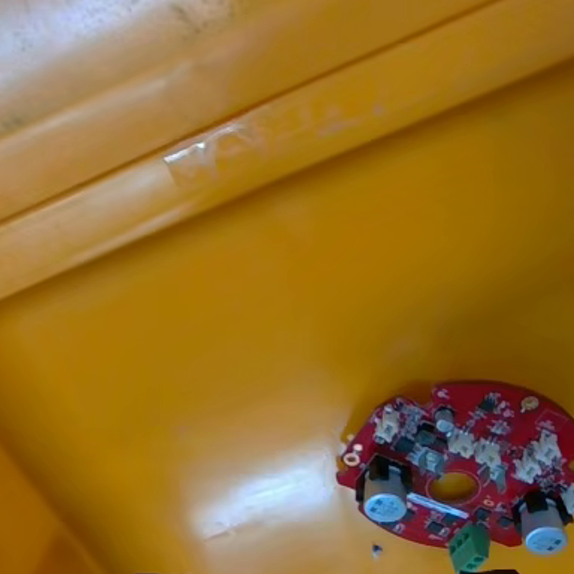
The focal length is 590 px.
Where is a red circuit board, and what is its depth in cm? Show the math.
Position in the image: (507, 444)
Edge pixels: (341, 464), (571, 464)
Size in the image = 571 - 341 = 230 px
Real size ≈ 8.6 cm
Distance from the camera = focal length × real size / size in the image = 590 × 8.6 / 230 = 22.1 cm
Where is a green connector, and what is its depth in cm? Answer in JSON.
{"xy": [470, 547], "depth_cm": 23.4}
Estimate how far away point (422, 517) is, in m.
0.241
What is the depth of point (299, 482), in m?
0.239
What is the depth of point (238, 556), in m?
0.257
